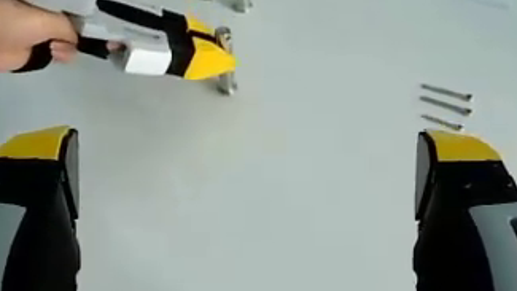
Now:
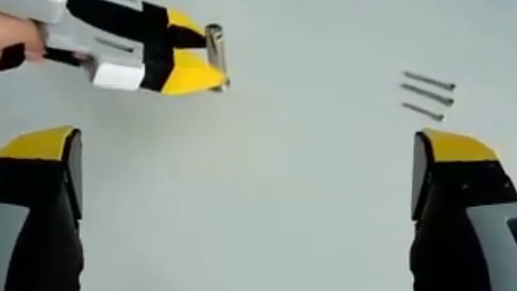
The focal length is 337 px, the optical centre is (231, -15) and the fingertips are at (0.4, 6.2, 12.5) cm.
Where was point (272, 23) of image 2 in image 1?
[288, 38]
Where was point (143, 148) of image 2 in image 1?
[156, 155]
